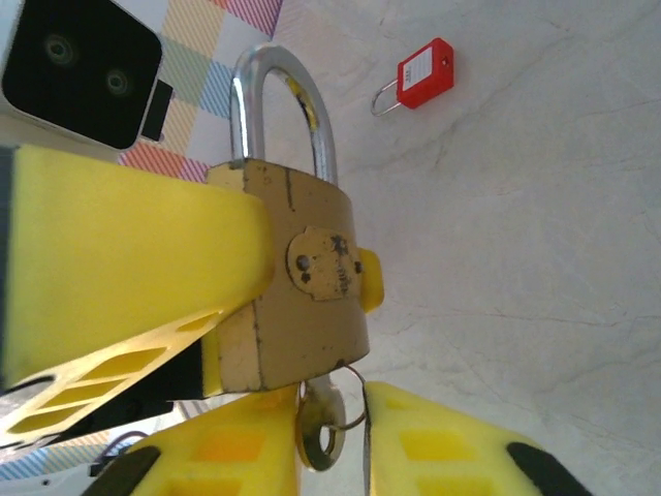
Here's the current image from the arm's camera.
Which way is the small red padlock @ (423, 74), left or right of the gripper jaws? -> My answer: right.
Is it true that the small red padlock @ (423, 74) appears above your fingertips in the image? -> Yes.
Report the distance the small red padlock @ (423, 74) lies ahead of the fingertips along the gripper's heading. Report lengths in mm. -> Approx. 289 millimetres.
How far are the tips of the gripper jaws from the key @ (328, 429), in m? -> I'd put it at 0.006 metres.
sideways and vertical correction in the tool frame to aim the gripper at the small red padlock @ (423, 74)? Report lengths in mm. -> The gripper should go 77 millimetres to the right and 55 millimetres up.
